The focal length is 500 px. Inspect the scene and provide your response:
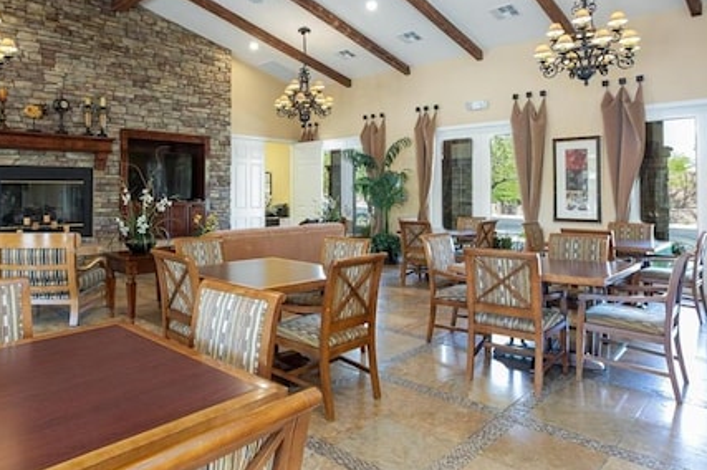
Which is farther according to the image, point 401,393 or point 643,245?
point 643,245

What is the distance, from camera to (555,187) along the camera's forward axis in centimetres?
752

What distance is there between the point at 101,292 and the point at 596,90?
6.64 m

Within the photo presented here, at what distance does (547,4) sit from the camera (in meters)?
6.25

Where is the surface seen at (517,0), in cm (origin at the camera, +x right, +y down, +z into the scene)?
(207, -302, 652)

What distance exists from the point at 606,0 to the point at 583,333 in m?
4.66

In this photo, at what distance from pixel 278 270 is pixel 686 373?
9.22 ft

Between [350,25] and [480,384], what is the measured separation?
19.3ft

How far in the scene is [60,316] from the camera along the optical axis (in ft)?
16.1

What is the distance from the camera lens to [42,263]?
4179 mm

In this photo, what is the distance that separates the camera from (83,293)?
4.49 m

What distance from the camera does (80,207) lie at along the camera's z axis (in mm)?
7191

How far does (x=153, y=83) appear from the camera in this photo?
26.2 ft

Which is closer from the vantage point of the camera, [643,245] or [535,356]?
[535,356]

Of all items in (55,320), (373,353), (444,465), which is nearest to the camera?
(444,465)

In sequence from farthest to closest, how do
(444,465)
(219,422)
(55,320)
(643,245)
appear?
(643,245) → (55,320) → (444,465) → (219,422)

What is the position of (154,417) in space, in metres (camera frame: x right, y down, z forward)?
(-0.49, 0.44, 1.21)

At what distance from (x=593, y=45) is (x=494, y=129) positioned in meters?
3.07

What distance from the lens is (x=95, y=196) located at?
731cm

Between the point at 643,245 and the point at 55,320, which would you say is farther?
the point at 643,245

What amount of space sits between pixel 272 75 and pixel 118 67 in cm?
333

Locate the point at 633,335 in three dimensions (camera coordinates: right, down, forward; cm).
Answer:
(173, 61, 352)

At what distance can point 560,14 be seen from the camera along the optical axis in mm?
6470
